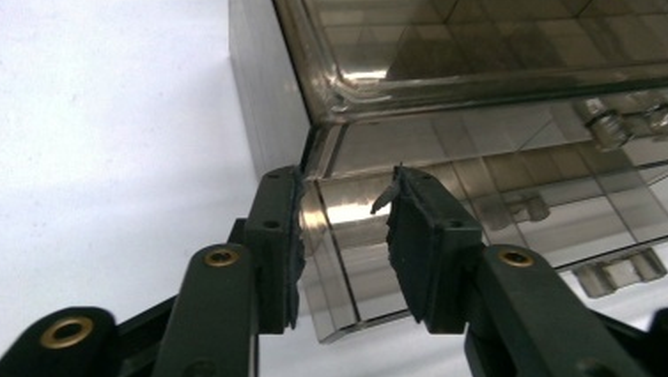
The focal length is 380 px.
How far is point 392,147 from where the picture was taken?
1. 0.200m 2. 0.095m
2
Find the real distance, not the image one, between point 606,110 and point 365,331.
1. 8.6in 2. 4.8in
2
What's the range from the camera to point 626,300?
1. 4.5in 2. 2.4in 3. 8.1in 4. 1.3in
3
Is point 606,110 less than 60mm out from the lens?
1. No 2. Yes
1
